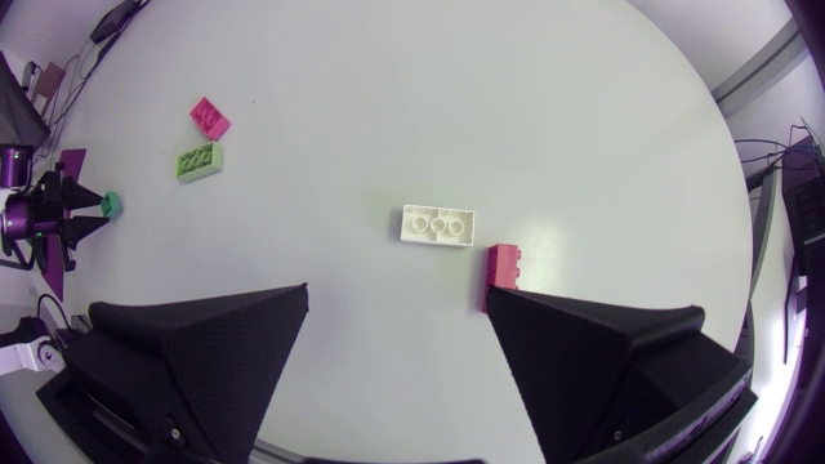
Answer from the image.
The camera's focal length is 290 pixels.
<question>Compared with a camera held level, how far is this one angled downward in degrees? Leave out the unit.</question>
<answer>82</answer>
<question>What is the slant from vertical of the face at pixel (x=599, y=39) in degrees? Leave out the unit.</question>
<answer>90</answer>
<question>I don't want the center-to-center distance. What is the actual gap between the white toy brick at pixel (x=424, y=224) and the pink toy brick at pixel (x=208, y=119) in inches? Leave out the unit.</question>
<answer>9.4</answer>
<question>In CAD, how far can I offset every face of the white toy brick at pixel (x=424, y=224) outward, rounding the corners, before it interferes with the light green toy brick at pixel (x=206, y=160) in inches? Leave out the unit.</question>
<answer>8.5</answer>
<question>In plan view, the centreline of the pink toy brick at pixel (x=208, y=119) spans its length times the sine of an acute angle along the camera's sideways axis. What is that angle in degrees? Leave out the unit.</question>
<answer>50</answer>
